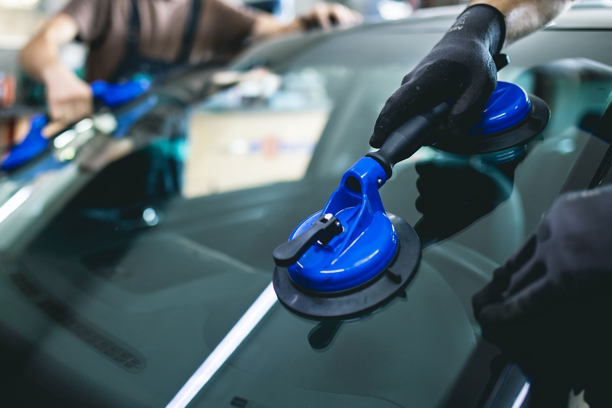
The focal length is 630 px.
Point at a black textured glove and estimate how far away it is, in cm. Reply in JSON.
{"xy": [450, 74], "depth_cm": 54.6}
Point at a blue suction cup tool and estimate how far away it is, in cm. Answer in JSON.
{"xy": [347, 252], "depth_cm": 50.2}
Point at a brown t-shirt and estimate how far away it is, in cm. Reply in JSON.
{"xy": [155, 22], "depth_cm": 151.0}
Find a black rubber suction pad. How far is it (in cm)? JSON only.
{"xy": [359, 294], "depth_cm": 50.3}
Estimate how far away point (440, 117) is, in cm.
55.5
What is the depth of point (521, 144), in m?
0.60
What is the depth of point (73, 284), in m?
0.69
